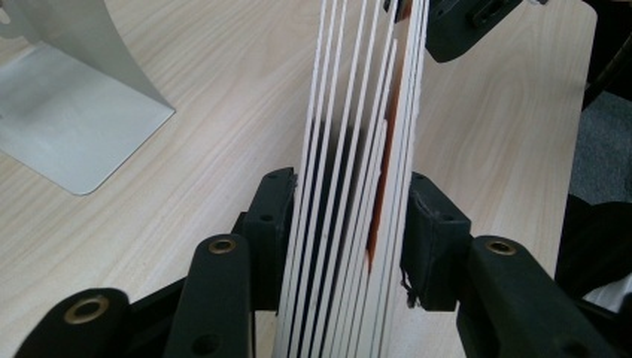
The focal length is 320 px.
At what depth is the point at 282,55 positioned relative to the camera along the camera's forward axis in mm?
275

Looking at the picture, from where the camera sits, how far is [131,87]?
0.239 metres

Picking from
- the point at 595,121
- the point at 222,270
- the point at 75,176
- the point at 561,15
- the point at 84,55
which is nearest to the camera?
the point at 222,270

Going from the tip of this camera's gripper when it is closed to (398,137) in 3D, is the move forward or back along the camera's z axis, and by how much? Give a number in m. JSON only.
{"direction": "back", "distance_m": 0.030}

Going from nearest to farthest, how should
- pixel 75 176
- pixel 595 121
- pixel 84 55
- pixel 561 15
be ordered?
pixel 75 176 < pixel 84 55 < pixel 561 15 < pixel 595 121

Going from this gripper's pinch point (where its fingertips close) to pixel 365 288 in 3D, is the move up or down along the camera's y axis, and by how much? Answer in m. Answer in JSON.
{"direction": "down", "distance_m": 0.021}

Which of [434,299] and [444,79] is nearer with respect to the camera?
[434,299]

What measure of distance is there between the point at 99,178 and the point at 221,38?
15.5 cm

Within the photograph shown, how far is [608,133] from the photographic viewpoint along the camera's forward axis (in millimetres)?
1301

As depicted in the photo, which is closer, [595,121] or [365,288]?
[365,288]

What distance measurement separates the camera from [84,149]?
21.2cm

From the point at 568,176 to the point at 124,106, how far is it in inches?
13.08

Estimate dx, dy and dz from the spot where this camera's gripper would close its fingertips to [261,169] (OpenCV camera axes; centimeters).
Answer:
(-4.6, -1.3, 10.5)

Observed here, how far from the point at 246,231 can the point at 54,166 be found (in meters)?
0.198

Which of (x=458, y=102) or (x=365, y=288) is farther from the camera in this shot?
(x=458, y=102)

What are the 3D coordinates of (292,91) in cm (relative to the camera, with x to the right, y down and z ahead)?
(-1.7, -6.8, 25.5)

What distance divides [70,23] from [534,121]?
1.154 ft

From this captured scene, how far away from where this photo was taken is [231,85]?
9.98 inches

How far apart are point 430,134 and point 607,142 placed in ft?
4.903

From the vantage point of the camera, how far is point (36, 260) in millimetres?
177

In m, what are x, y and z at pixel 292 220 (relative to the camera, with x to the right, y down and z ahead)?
(-0.005, 0.011, 0.082)

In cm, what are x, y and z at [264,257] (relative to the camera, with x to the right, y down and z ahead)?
(-1.2, 1.9, 7.8)

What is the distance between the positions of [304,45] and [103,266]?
0.739ft

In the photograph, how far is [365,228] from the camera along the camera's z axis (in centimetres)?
8.1

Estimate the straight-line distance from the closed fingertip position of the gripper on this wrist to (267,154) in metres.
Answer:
0.122

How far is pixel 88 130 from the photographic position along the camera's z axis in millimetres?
220

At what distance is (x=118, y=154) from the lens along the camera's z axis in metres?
0.213
